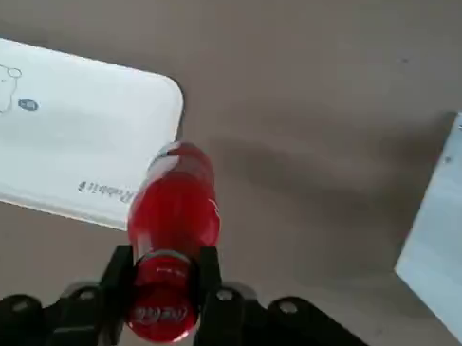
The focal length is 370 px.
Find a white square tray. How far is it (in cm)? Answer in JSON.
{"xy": [57, 133], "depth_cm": 49.8}
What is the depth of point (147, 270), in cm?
13.2
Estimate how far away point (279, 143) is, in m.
0.489
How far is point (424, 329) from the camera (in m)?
0.541
